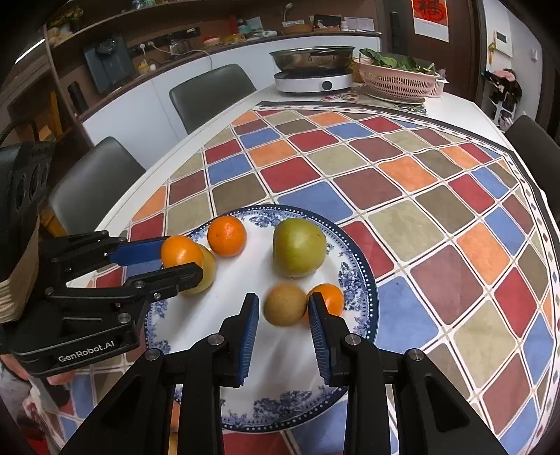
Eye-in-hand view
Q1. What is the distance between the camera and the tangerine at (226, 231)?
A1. 0.195m

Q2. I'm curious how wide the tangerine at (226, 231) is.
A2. 0.038m

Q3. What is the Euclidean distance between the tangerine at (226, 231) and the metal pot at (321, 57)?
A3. 0.528m

